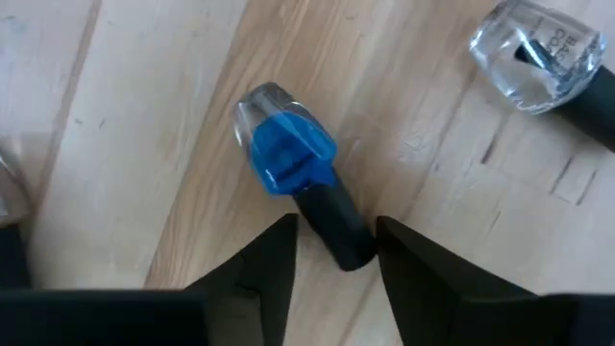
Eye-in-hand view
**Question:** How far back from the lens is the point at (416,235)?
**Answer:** 85 mm.

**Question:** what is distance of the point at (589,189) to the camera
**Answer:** 108 mm.

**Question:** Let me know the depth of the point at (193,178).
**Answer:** 109 mm.

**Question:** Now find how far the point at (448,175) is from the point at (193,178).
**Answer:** 89 mm.

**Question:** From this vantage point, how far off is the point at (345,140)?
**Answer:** 107 mm.

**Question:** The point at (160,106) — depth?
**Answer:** 105 mm.

